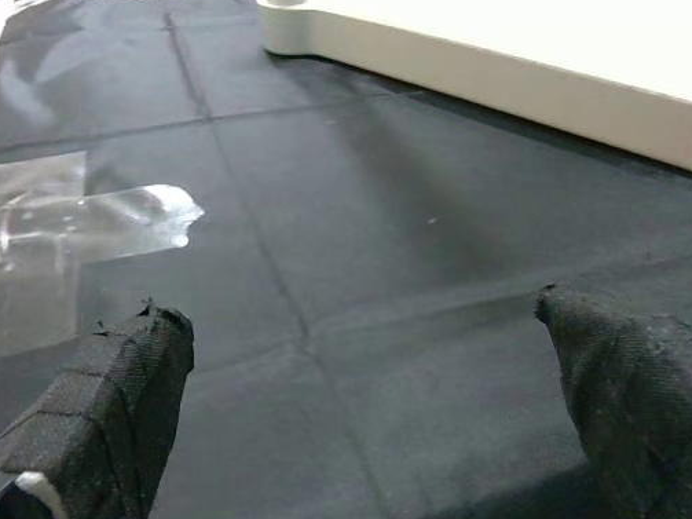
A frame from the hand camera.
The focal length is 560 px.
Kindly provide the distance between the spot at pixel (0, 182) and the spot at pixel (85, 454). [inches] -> Approximately 10.4 inches
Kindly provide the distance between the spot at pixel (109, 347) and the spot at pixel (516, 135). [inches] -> Approximately 11.2 inches
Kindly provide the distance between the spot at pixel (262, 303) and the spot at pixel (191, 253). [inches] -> Approximately 1.7 inches
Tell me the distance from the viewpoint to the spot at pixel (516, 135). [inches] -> Approximately 12.5 inches
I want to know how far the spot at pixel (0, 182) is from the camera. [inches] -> Approximately 11.0 inches
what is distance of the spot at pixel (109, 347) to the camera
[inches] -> Approximately 3.0 inches
